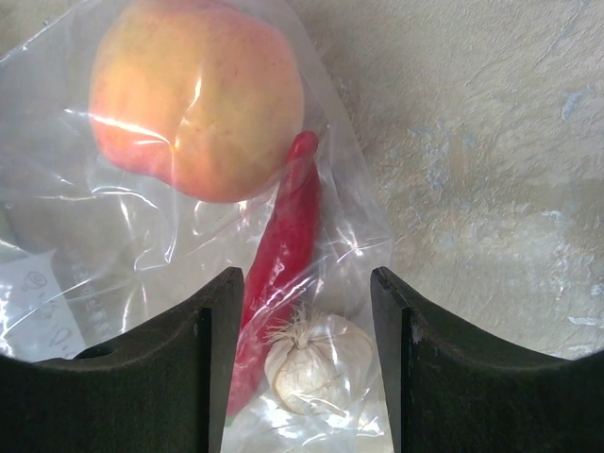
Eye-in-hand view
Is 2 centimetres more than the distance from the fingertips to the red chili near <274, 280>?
no

